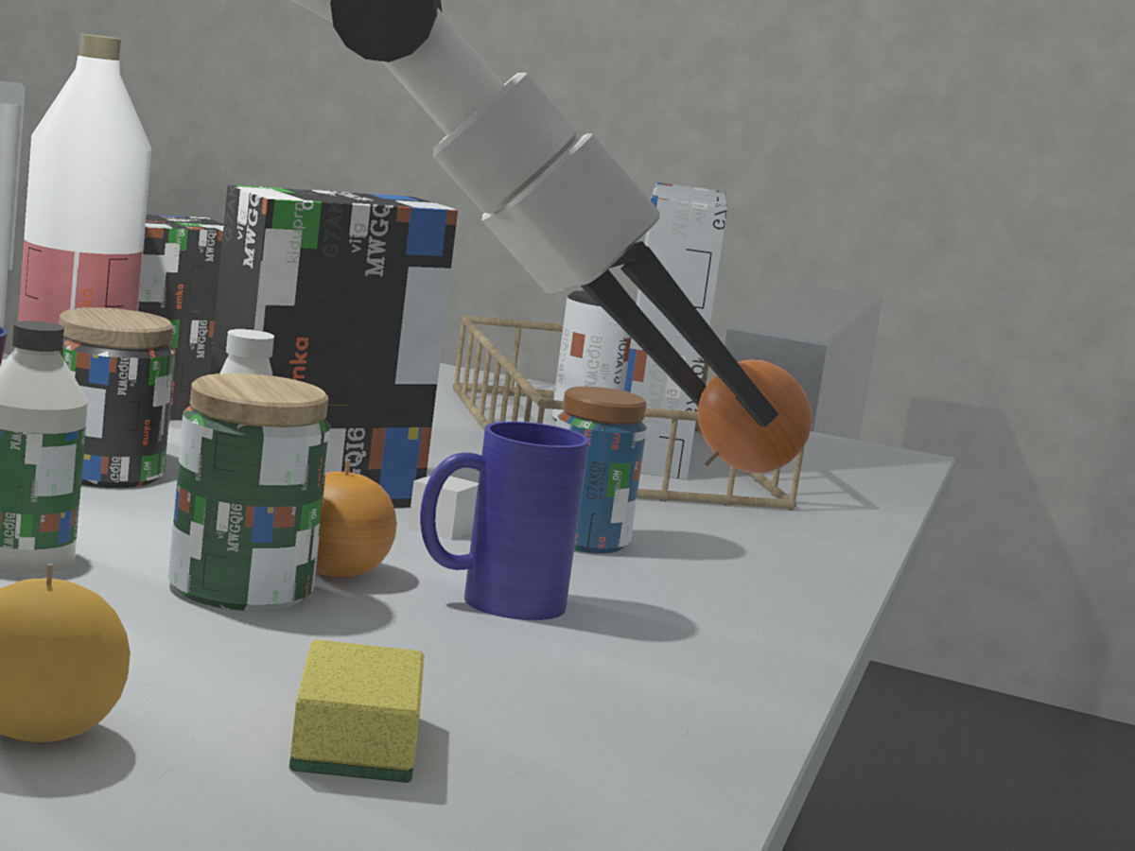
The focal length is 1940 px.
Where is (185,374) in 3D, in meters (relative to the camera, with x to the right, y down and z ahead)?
(-0.318, -0.042, 1.619)

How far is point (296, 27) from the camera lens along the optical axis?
3.709m

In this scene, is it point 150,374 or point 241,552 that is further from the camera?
point 150,374

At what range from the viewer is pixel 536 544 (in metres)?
1.211

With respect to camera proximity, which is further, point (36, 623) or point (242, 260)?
point (242, 260)

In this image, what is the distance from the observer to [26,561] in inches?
46.51

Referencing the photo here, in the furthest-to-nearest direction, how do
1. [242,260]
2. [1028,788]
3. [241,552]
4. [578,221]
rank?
[1028,788], [242,260], [241,552], [578,221]

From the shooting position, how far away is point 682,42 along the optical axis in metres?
3.425

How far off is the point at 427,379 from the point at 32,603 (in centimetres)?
55.0

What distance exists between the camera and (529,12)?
352.6 centimetres

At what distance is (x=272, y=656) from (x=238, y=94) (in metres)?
2.831

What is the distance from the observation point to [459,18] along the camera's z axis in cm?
358.0

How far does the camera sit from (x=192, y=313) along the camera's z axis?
1.608 meters

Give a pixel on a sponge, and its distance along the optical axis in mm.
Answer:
(357, 711), 936 mm

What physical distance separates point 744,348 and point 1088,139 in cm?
124.4

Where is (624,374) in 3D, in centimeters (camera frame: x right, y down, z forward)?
(5.3, -4.7, 180.2)

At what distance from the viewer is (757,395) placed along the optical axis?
1034 mm

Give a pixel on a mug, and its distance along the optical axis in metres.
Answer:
[516,518], 1.207 metres

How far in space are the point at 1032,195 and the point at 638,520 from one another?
6.338ft
